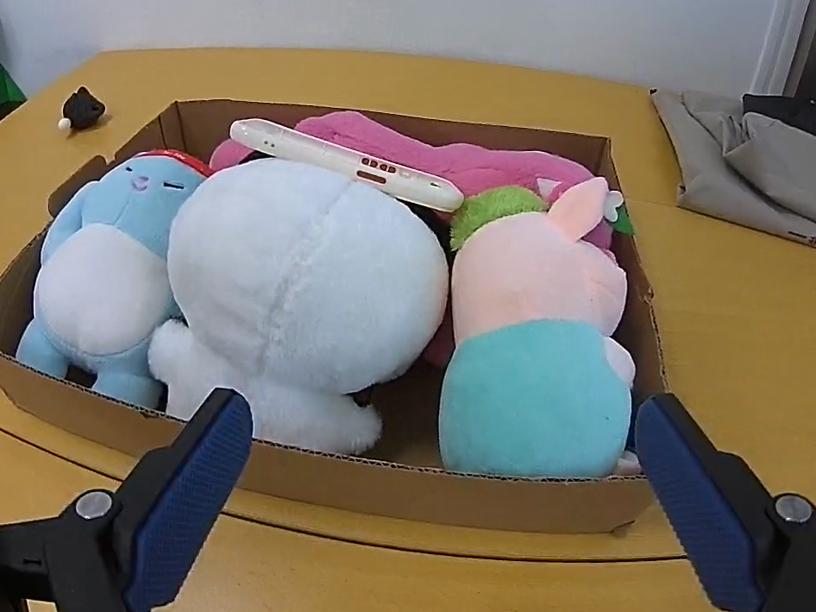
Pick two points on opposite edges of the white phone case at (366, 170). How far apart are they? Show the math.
Actual span ~ 15.1 cm
Opposite edges: (231, 125), (462, 202)
Span in the image = sqrt((462 - 231)**2 + (202 - 125)**2) = 243 px
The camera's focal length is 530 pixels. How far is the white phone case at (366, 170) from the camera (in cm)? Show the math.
Distance = focal length * actual span / span in the image = 530 * 15.1 / 243 = 32.9 cm
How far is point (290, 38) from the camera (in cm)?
89.0
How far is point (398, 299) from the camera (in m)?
0.267
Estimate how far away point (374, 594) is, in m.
0.245
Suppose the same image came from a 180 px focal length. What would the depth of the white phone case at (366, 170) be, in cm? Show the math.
Distance = focal length * actual span / span in the image = 180 * 15.1 / 243 = 11.2 cm
